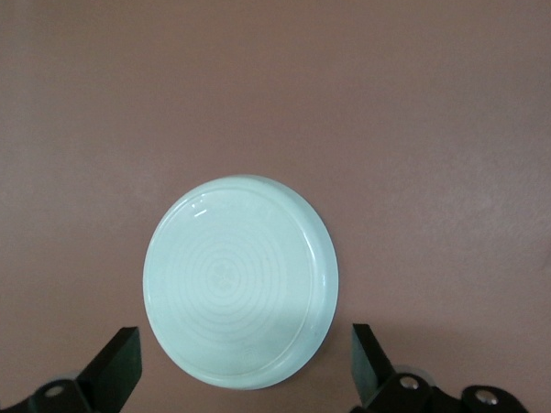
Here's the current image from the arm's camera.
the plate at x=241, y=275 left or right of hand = Left
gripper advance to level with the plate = 114 mm
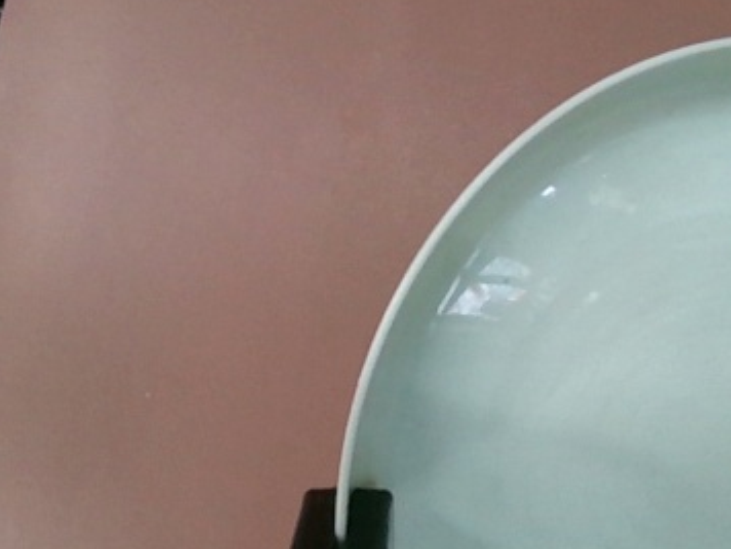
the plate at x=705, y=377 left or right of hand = Right
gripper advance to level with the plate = 17 mm
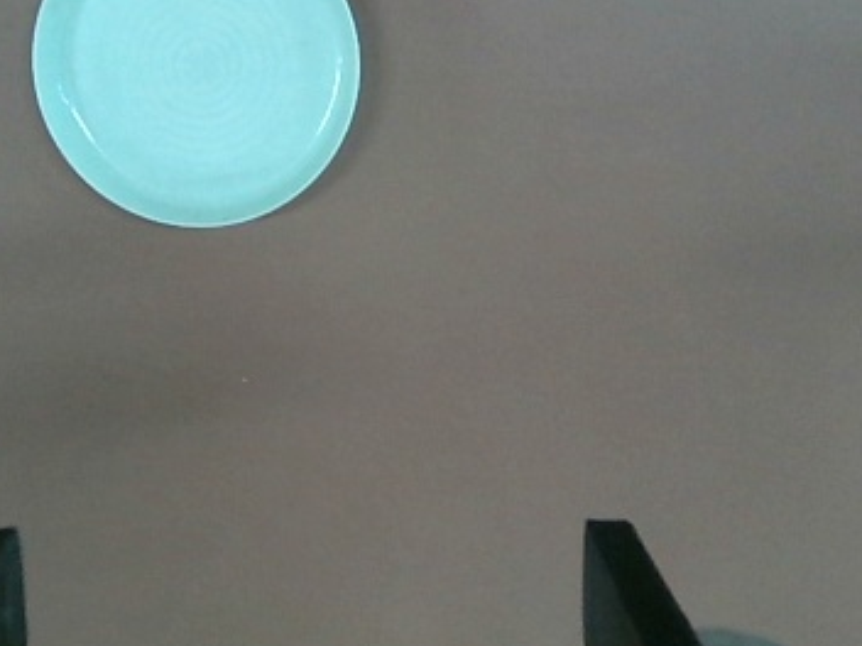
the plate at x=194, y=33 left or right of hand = Left
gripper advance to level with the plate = 392 mm
